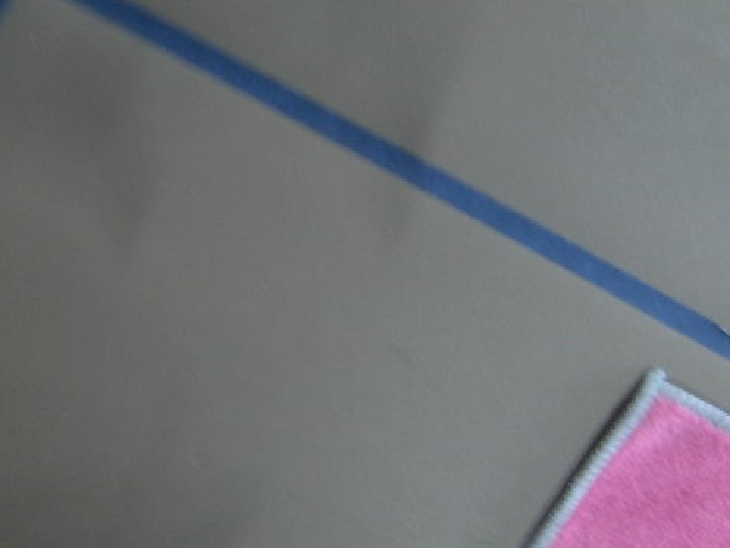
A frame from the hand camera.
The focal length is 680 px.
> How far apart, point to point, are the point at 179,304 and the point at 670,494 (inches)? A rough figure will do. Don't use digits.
Eight inches
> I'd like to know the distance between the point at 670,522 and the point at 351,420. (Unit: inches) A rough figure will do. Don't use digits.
Five inches
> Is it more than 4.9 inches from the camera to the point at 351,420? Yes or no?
Yes
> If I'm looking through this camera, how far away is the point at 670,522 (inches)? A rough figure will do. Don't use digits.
Eleven inches
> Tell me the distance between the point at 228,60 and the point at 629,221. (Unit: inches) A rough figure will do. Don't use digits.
Six inches
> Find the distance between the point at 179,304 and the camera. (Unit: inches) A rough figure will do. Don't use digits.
Ten inches
